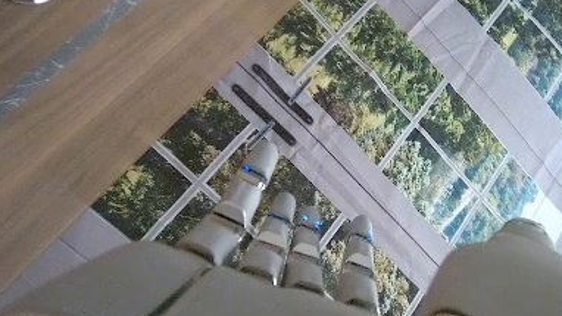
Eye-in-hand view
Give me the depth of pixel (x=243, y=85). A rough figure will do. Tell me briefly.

The camera sees pixel (x=243, y=85) at a depth of 0.57 m.

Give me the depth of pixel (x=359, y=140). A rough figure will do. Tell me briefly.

The camera sees pixel (x=359, y=140) at a depth of 0.57 m.

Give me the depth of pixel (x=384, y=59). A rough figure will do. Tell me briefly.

The camera sees pixel (x=384, y=59) at a depth of 0.61 m.

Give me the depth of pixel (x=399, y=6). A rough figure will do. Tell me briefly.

The camera sees pixel (x=399, y=6) at a depth of 0.65 m.

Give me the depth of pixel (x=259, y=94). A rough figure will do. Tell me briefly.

The camera sees pixel (x=259, y=94) at a depth of 0.57 m.

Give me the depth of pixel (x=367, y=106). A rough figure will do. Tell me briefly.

The camera sees pixel (x=367, y=106) at a depth of 0.59 m.

